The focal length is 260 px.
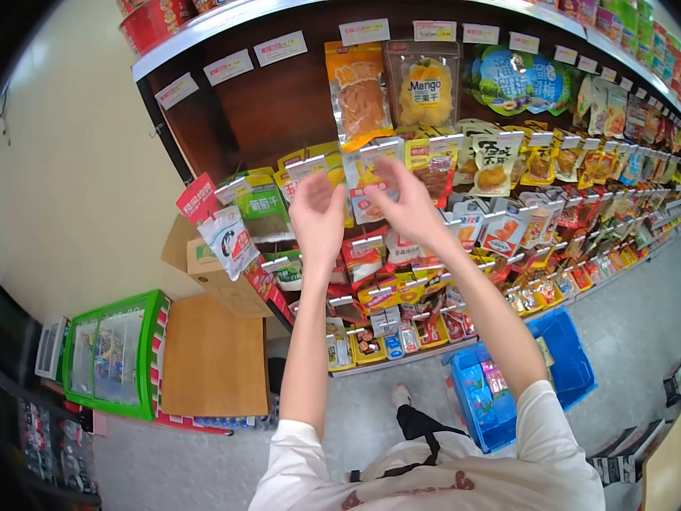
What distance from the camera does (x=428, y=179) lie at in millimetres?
610

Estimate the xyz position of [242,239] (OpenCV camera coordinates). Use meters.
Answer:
(-0.250, -0.041, 0.632)

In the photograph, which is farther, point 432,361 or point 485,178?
point 432,361

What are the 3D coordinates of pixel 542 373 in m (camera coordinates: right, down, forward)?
(0.284, 0.166, 0.258)

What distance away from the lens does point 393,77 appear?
0.455 meters

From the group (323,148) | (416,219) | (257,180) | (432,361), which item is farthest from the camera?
(432,361)

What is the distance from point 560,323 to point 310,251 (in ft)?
3.636

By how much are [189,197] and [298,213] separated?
319 millimetres

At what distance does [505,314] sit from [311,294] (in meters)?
0.258

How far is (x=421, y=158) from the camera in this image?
1.877 ft

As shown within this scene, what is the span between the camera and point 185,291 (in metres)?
1.166

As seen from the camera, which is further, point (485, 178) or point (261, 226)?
point (261, 226)

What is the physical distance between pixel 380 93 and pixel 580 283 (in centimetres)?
180.3

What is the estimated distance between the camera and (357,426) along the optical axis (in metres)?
1.211

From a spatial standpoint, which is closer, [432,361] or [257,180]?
[257,180]

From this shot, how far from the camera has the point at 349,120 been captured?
1.603 feet

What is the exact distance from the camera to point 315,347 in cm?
34.4

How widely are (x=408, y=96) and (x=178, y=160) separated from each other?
50.6 centimetres

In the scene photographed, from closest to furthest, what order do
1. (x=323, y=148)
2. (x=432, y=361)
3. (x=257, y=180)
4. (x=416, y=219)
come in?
(x=416, y=219), (x=257, y=180), (x=323, y=148), (x=432, y=361)

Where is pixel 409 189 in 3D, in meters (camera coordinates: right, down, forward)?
(0.091, -0.089, 0.335)

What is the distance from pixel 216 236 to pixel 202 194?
4.28 inches

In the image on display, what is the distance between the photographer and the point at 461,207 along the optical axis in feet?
2.614

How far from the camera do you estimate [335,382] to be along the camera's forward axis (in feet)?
4.788
